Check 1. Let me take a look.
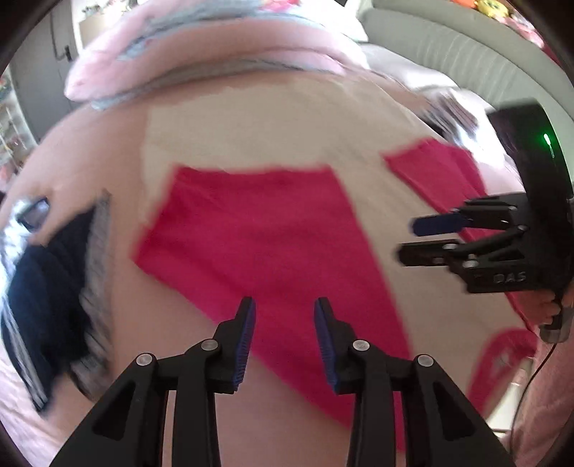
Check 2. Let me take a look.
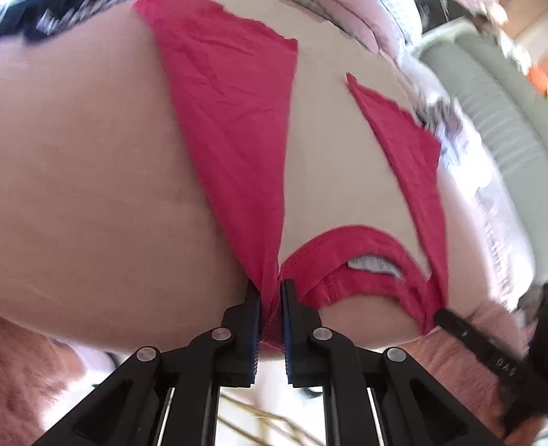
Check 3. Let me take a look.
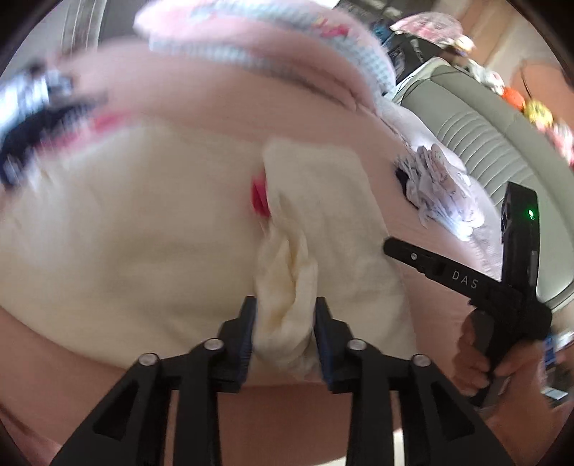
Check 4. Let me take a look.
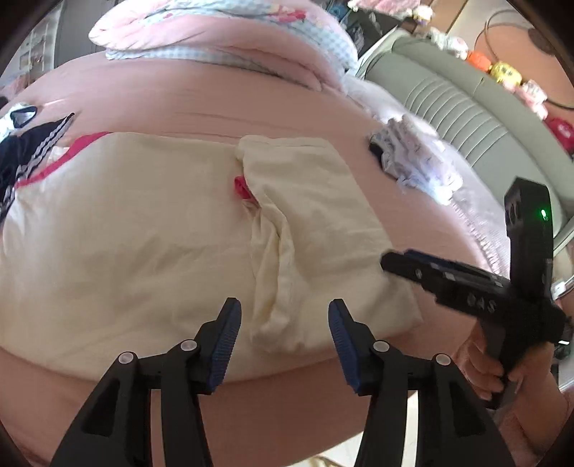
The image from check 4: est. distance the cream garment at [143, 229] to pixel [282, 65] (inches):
27.5
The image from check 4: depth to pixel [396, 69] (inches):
35.9
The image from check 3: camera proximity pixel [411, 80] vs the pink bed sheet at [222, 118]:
pink bed sheet at [222, 118]
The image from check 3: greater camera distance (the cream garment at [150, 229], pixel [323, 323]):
cream garment at [150, 229]
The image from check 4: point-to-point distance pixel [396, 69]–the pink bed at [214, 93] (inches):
47.8
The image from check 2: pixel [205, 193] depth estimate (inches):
5.5
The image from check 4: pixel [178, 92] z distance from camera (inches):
15.3
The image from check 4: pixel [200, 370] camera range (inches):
2.6
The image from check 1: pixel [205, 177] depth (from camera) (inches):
9.6
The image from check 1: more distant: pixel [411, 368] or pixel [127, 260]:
pixel [127, 260]
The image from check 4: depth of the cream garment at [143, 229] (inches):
6.9
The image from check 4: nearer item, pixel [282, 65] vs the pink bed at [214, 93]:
pink bed at [214, 93]
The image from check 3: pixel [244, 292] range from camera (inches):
6.7
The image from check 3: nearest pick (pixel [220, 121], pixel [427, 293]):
pixel [427, 293]
